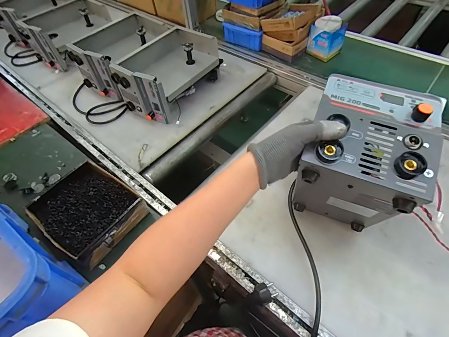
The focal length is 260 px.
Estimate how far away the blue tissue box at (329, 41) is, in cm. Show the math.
Edge pixels: (333, 15), (323, 61)
Actual size: about 16.8 cm
Size in pixels = sqrt((333 - 323)^2 + (61 - 15)^2) = 47 px
Distance from the camera = focal length * actual size / size in pixels = 260 * 16.8 / 47 = 92.9 cm
